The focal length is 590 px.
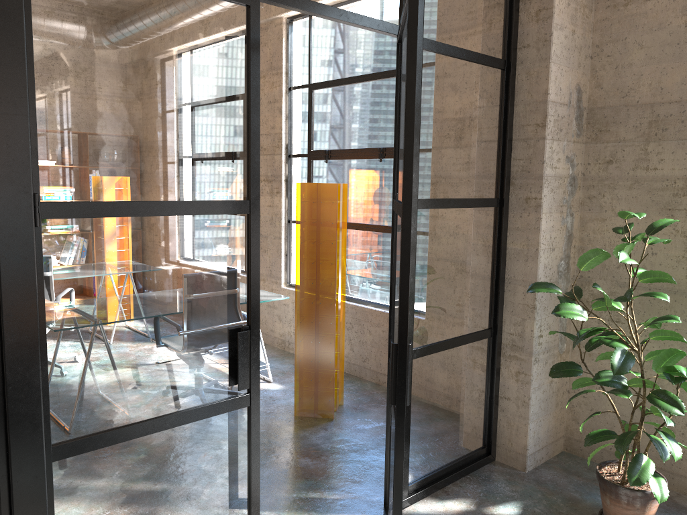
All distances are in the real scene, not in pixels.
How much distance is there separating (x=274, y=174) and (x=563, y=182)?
10.1ft

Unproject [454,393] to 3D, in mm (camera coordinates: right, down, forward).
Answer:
(614, 751, 3288)

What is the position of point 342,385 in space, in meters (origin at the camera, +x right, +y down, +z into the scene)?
(-0.01, 0.96, 4.42)

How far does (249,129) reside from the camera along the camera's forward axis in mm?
2206

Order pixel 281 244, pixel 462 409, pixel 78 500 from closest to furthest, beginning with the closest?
pixel 78 500
pixel 462 409
pixel 281 244

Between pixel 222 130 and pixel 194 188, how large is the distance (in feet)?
0.77

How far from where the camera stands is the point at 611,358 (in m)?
2.74

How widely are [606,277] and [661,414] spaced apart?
0.98 meters

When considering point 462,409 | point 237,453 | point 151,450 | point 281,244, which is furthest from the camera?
point 281,244

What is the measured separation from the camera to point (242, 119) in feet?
7.18

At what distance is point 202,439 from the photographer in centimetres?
222

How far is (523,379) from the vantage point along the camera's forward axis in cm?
341

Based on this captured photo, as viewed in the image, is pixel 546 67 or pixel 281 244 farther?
pixel 281 244

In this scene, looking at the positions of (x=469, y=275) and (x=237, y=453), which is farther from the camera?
(x=469, y=275)

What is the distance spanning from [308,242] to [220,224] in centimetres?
189

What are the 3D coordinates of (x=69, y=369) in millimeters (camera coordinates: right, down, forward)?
(-858, 352, 1862)

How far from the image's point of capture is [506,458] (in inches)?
139

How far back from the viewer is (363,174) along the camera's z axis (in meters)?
4.96

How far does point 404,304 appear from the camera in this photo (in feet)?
6.73

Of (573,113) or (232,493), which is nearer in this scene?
(232,493)

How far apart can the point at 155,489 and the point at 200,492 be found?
0.19 meters

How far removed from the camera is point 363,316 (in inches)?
196

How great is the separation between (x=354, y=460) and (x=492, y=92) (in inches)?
89.0
